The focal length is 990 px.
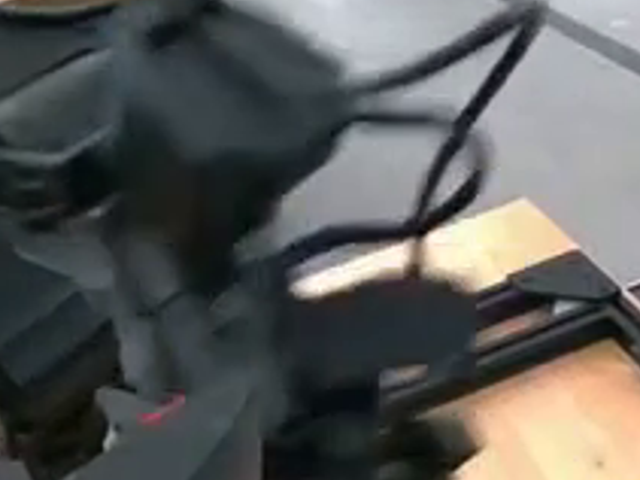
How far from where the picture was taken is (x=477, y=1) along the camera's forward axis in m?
3.33

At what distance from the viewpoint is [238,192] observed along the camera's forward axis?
1.040 feet

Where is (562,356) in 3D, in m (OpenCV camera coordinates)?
(0.165, 0.079, 0.659)

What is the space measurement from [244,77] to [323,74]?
0.03 meters

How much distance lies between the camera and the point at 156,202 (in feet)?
1.11

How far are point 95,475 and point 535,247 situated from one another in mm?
698

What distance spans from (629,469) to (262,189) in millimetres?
355

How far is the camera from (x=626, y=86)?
270.1 centimetres

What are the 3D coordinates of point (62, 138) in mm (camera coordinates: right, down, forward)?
(-100, -40, 389)

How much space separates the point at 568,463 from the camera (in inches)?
22.89

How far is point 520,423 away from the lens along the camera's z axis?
61.8 cm

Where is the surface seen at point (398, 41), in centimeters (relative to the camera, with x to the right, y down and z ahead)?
(26.0, -64.5, 319.1)

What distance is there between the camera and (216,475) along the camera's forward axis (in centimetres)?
8.5

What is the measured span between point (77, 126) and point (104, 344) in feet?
0.63

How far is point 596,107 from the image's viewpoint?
263.4 centimetres

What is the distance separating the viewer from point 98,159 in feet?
1.21

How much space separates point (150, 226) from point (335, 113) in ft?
0.26
